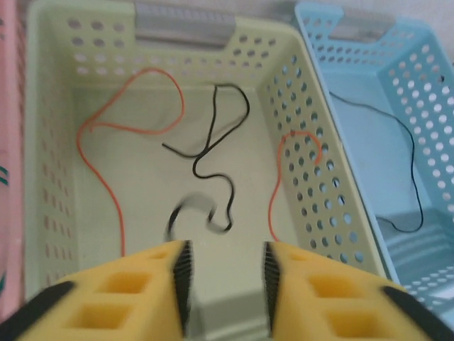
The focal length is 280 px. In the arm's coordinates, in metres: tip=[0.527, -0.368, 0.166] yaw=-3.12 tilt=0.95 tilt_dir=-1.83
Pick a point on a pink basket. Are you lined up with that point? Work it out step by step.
Pink basket: at (13, 161)
Where the gripper would land, going straight down: (164, 271)
Error right in the picture ≈ -0.093 m
Error up in the picture ≈ 0.047 m
Picture right, in the arm's axes = (cos(yaw), sin(yaw)) = (cos(-3.12), sin(-3.12)) = (-1.000, -0.022)
Picture up, in the arm's axes = (-sin(yaw), cos(yaw)) = (0.022, -1.000)
Move = error right × picture right + error up × picture up = -0.093 × (-1.000, -0.022) + 0.047 × (0.022, -1.000) = (0.094, -0.045) m
Target = tip + move = (0.527, -0.368) + (0.094, -0.045) = (0.621, -0.413) m
Length of the move = √(0.094² + (-0.045)²) = 0.104 m
Lined up (within 0.02 m)? 0.104 ≥ 0.02, so no
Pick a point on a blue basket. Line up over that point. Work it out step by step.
Blue basket: at (381, 62)
Where the gripper would land, going straight down: (164, 271)
Error right in the picture ≈ 0.260 m
Error up in the picture ≈ 0.271 m
Picture right, in the arm's axes = (cos(yaw), sin(yaw)) = (cos(-3.12), sin(-3.12)) = (-1.000, -0.022)
Picture up, in the arm's axes = (-sin(yaw), cos(yaw)) = (0.022, -1.000)
Move = error right × picture right + error up × picture up = 0.260 × (-1.000, -0.022) + 0.271 × (0.022, -1.000) = (-0.254, -0.277) m
Target = tip + move = (0.527, -0.368) + (-0.254, -0.277) = (0.273, -0.645) m
Length of the move = √((-0.254)² + (-0.277)²) = 0.376 m
Lined up before the move (within 0.02 m)? 0.376 ≥ 0.02, so no
